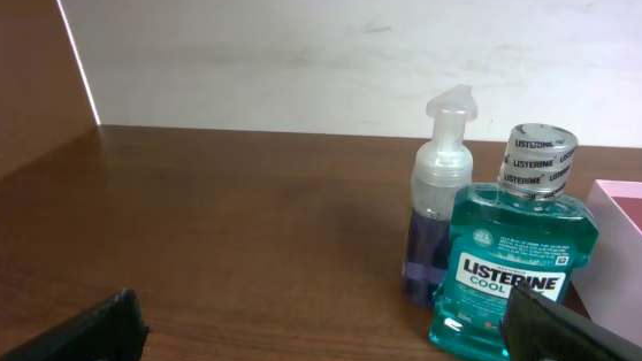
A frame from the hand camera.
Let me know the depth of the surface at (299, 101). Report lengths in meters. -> I'd estimate 0.632 meters.
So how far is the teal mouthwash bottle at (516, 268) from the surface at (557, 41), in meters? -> Close to 0.442 meters.
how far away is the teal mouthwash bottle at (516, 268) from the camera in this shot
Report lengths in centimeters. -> Somewhere near 21.7 centimeters.
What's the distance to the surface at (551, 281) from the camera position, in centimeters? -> Around 21.5 centimeters.
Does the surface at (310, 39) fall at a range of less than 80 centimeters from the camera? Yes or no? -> yes
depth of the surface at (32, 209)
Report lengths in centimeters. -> About 47.4 centimeters.
